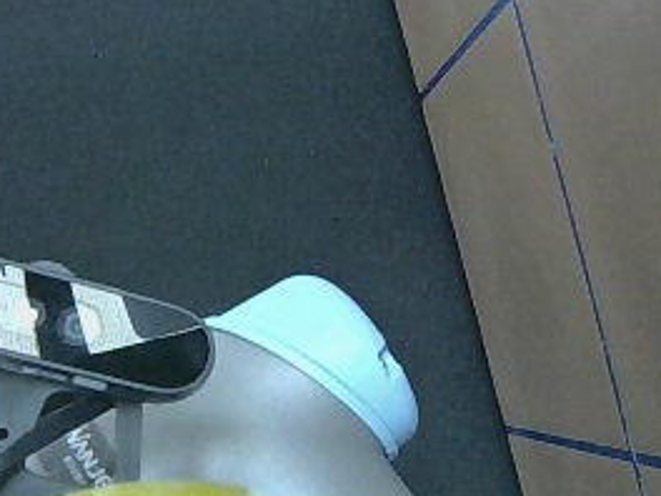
The image puts the point at (x=266, y=61) at a depth of 5 ft.
Of the two, the point at (x=652, y=397) and the point at (x=351, y=159), the one nearest the camera is the point at (x=652, y=397).
Relative to the camera, the point at (x=169, y=209) sits at a depth of 4 ft.
The distance from the camera to the point at (x=93, y=199) is 4 ft.
As far as I can tell, the point at (x=444, y=339) is 4 ft from the camera.
Seen from the camera, the point at (x=158, y=264) lies at a depth of 4 ft.
The point at (x=444, y=339) lies at a distance from the point at (x=169, y=209) of about 1 ft.
The point at (x=351, y=159) and the point at (x=93, y=199) sit about 1 ft from each other.
